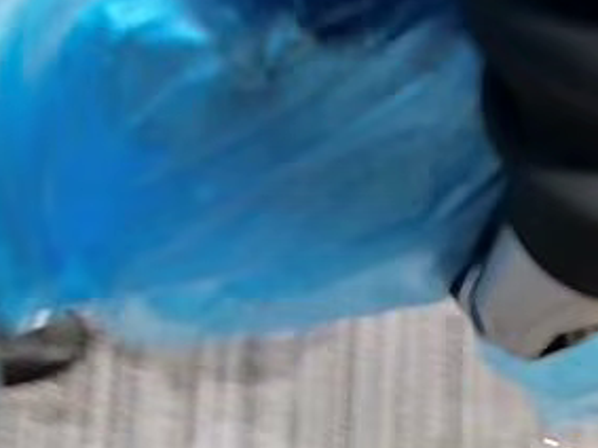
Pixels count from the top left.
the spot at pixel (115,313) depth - 12 centimetres
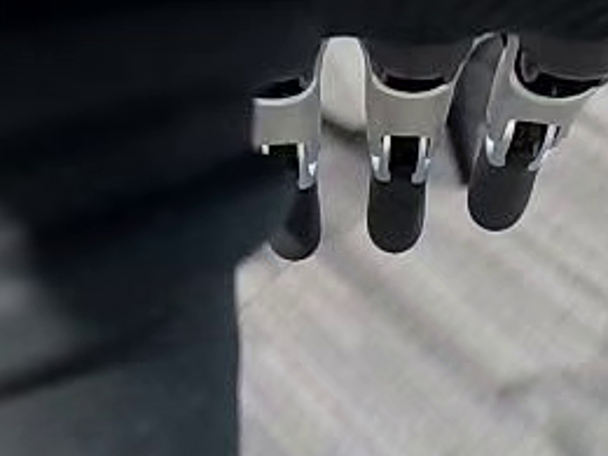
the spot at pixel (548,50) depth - 11 centimetres
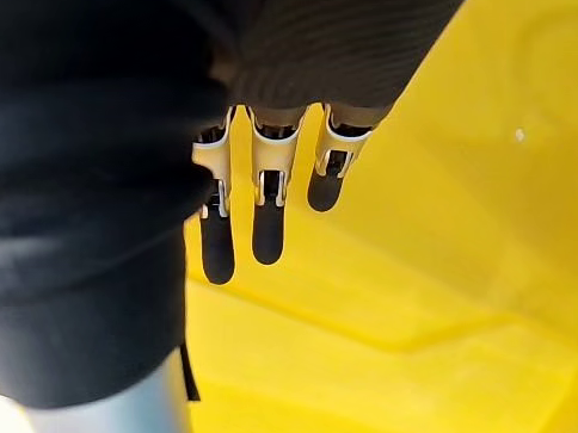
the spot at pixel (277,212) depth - 16 centimetres
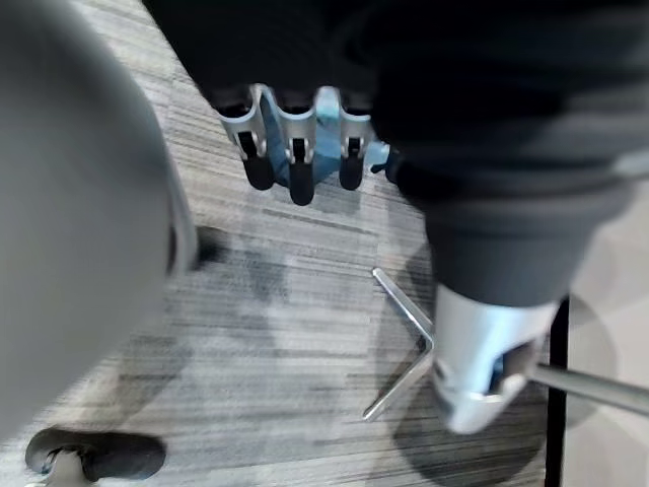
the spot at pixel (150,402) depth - 49 centimetres
